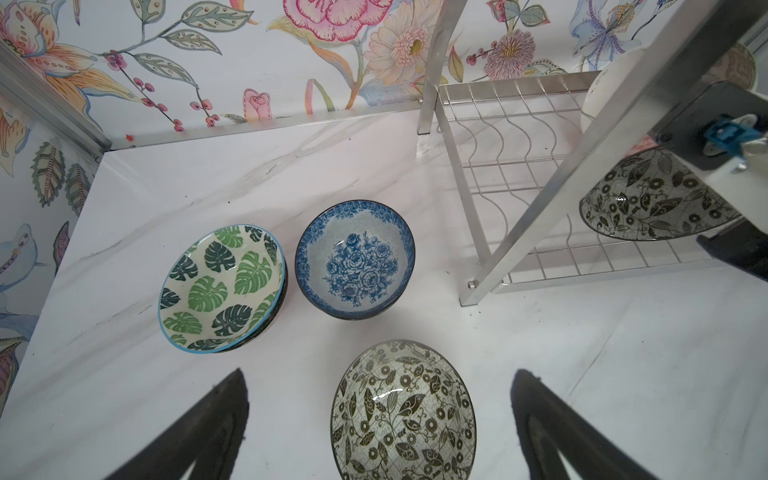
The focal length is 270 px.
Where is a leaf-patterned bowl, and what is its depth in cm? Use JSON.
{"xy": [403, 431], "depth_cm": 23.9}
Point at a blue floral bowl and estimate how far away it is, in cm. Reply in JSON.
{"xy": [356, 252], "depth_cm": 30.8}
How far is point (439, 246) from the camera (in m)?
0.344
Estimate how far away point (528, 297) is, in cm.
31.4
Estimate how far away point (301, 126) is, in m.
0.438
